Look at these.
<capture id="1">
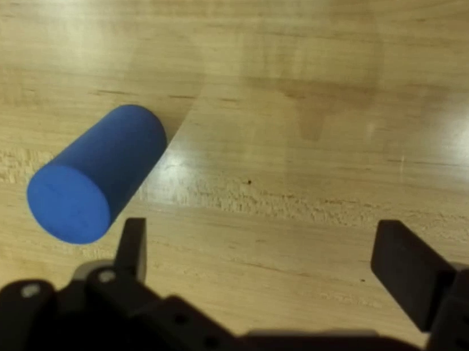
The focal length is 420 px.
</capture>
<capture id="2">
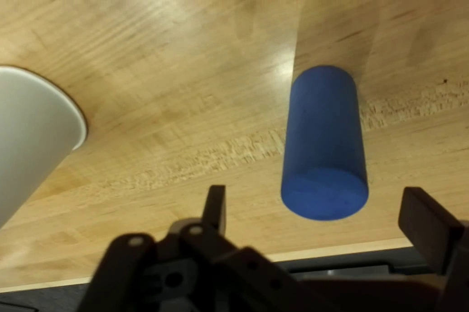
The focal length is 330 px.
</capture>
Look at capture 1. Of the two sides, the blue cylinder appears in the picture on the left.
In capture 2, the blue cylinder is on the right.
